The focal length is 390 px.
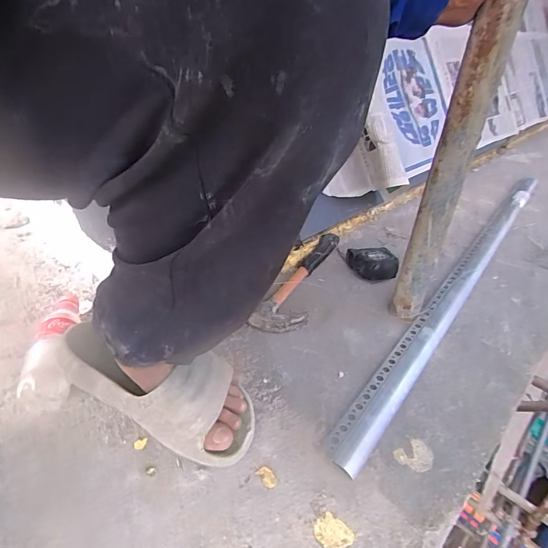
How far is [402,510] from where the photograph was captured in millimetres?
398

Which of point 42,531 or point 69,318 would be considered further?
point 69,318

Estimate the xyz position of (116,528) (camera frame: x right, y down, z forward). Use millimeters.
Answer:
(-151, 244, 371)

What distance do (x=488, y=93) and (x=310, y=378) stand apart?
41.2 cm

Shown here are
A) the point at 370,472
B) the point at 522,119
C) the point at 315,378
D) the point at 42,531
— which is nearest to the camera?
the point at 42,531

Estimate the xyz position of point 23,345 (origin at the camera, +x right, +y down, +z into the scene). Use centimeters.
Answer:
(-36.2, 10.4, 56.1)

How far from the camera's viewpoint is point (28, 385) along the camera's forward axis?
0.444 meters

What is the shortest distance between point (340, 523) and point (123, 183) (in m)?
0.376

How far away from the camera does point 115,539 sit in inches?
14.27

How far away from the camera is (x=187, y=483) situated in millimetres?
410

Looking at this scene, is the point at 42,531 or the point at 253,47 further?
the point at 42,531

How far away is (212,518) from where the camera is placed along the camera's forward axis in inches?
14.94

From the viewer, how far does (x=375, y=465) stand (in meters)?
0.435

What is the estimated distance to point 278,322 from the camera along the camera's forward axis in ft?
1.938

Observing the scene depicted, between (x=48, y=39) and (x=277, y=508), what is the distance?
0.419 m

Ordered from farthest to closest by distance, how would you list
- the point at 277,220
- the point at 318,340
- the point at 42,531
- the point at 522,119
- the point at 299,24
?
1. the point at 522,119
2. the point at 318,340
3. the point at 42,531
4. the point at 277,220
5. the point at 299,24

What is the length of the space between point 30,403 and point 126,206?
341mm

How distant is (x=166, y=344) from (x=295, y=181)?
0.182m

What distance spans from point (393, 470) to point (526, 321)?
1.306ft

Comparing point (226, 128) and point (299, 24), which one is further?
point (226, 128)

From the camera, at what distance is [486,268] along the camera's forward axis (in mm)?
782

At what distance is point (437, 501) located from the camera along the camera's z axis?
15.89 inches

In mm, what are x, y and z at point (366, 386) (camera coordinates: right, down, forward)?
(125, 152, 521)
